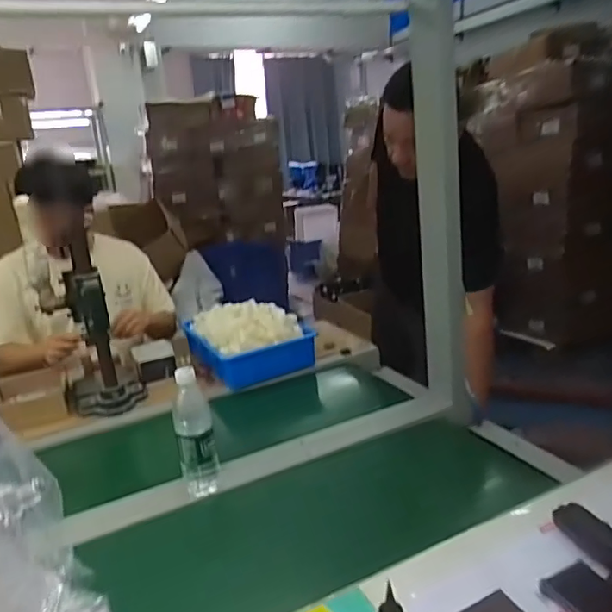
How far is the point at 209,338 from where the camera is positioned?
1448 mm

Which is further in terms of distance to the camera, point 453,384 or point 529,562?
point 453,384

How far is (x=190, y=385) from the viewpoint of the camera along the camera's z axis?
89.9cm

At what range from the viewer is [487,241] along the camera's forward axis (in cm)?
158.0

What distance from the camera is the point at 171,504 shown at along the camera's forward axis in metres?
0.947

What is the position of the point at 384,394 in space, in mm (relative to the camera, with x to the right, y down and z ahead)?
(218, 244, 1479)

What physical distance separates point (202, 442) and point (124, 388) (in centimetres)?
48.4

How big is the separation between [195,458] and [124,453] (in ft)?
2.217

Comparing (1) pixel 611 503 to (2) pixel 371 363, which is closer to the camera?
(1) pixel 611 503

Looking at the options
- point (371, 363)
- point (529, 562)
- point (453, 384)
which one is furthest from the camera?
point (371, 363)

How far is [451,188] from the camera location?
1038mm

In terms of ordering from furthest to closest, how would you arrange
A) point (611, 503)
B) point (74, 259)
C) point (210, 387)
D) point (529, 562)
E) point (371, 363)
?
1. point (371, 363)
2. point (210, 387)
3. point (74, 259)
4. point (611, 503)
5. point (529, 562)

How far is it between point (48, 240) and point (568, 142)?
227.5 cm

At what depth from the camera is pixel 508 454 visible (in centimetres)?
109.5

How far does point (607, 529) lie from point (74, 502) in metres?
1.350

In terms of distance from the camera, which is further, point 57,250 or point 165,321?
point 165,321

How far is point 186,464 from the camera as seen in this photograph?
0.916m

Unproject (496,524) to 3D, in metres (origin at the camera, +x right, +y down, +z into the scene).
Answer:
(0.297, 0.339, 0.832)

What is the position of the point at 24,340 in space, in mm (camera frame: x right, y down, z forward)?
(-836, 104, 1592)

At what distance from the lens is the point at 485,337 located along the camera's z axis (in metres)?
1.367

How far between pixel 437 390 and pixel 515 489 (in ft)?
0.826

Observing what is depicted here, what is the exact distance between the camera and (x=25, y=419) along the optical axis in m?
1.310

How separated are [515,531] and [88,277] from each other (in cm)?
99.8
